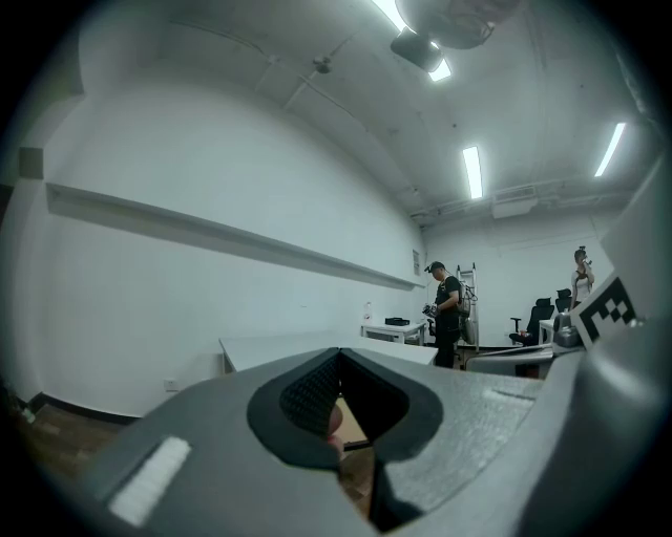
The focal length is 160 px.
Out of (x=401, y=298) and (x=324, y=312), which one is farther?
(x=401, y=298)

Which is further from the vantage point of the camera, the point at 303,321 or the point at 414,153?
the point at 414,153

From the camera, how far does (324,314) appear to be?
148.9 centimetres

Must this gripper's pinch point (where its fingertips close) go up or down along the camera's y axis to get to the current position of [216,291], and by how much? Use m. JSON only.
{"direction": "down", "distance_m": 0.092}

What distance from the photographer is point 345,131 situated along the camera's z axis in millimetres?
1598

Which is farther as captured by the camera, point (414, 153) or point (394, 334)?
point (414, 153)

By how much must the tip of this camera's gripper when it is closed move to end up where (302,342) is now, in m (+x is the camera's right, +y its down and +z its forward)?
(-0.240, 0.441, 0.881)

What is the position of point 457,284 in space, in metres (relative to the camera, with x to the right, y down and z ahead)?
(1.361, 0.181, 1.552)

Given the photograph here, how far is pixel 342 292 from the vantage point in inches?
66.74

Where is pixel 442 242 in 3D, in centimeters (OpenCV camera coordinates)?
(245.2, -61.2, 328.9)

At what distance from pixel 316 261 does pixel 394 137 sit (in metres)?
2.015

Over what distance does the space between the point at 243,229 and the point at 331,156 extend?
1.427 metres

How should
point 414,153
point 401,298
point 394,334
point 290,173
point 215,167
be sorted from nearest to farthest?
1. point 215,167
2. point 290,173
3. point 394,334
4. point 414,153
5. point 401,298

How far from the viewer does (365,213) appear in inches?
78.68

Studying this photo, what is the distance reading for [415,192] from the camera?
233.2 centimetres

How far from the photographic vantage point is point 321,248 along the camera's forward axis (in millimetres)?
1420

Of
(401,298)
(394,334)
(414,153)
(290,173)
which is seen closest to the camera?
(290,173)

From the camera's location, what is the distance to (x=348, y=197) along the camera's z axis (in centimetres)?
178.6

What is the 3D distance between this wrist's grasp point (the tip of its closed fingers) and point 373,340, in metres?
1.159

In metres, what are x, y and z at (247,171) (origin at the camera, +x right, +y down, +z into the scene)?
(-0.687, -0.744, 0.998)

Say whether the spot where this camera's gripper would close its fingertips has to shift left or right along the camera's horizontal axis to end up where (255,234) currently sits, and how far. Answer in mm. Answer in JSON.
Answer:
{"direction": "left", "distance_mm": 580}

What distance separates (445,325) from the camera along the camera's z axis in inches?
62.98

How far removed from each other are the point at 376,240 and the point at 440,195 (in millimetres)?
2014

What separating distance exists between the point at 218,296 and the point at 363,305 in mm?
1528

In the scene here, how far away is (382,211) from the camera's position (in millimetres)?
2345

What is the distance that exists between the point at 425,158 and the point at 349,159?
4.046ft

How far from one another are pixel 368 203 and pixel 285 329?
6.063 feet
